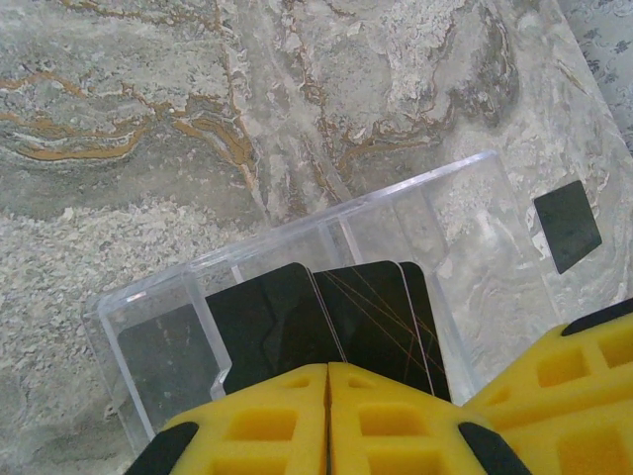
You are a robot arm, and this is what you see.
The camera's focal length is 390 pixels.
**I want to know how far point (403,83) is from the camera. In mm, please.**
208

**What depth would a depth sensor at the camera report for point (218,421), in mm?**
64

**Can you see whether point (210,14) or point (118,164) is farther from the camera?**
point (210,14)

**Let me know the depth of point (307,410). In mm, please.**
67

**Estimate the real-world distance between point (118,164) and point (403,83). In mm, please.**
151

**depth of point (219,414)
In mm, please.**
66

